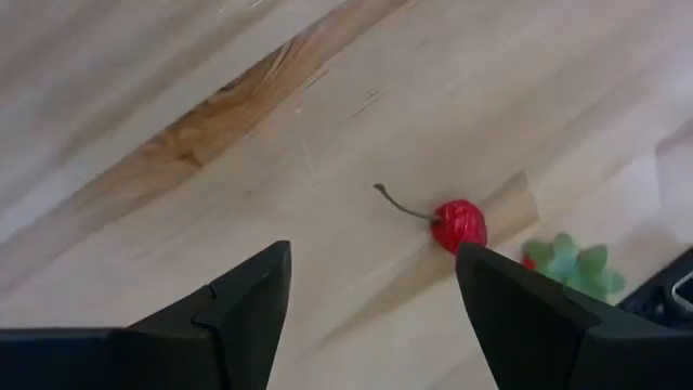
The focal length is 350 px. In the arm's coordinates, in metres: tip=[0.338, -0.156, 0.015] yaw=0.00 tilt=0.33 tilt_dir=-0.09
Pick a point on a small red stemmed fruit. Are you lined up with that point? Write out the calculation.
Small red stemmed fruit: at (460, 223)
Going straight down, the gripper lands at: (352, 223)
Error right in the picture ≈ 0.041 m
Error up in the picture ≈ -0.001 m
Picture right, in the arm's axes = (cos(yaw), sin(yaw)) = (cos(0.00), sin(0.00)) = (1.000, 0.000)
Picture up, in the arm's axes = (-sin(yaw), cos(yaw)) = (0.000, 1.000)
Move = error right × picture right + error up × picture up = 0.041 × (1.000, 0.000) + (-0.001) × (0.000, 1.000) = (0.041, -0.001) m
New position = tip + move = (0.338, -0.156) + (0.041, -0.001) = (0.379, -0.157) m
Length of the move = √(0.041² + (-0.001)²) = 0.041 m
Lined up (within 0.02 m)? 0.041 ≥ 0.02, so no
